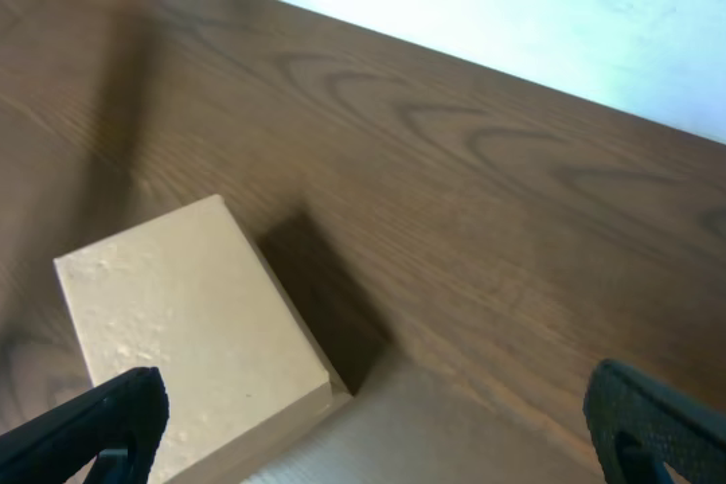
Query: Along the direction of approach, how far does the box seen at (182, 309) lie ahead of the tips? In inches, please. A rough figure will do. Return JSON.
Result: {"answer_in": 8}
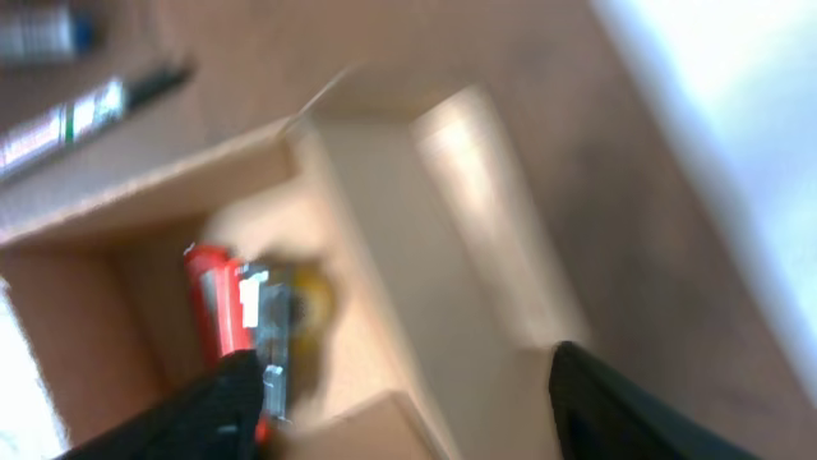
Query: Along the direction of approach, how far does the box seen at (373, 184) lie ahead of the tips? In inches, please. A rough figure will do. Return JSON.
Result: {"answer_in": 6}
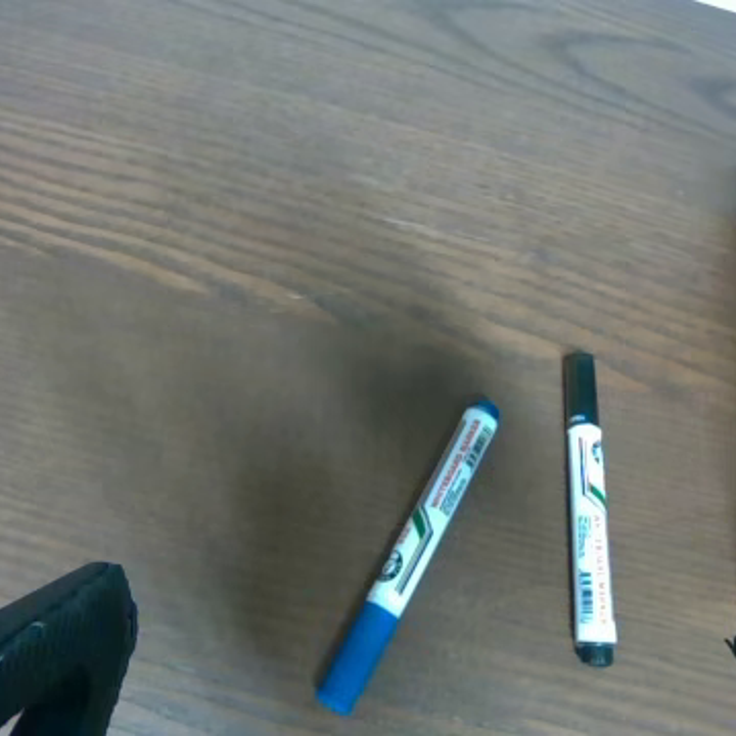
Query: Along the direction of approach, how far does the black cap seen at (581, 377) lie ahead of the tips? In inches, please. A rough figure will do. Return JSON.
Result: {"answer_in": 8}
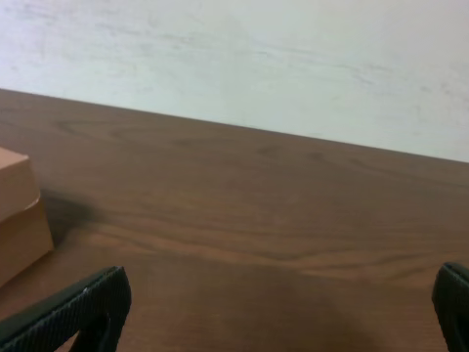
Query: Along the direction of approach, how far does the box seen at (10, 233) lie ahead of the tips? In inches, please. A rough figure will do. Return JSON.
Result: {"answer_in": 5}
